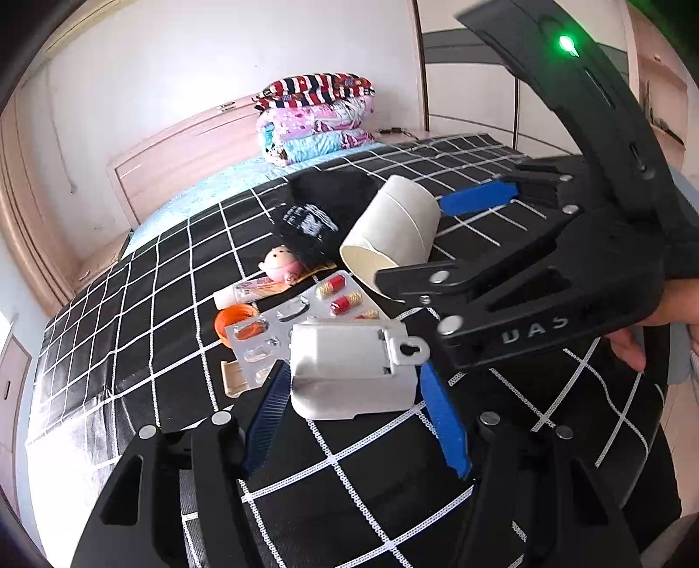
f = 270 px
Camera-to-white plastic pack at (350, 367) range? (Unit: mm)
~118 mm

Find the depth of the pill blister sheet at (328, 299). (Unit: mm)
~163 mm

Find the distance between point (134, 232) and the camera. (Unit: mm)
~1273 mm

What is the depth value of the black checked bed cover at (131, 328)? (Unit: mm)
~179 mm

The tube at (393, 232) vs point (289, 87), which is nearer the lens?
The tube at (393, 232)

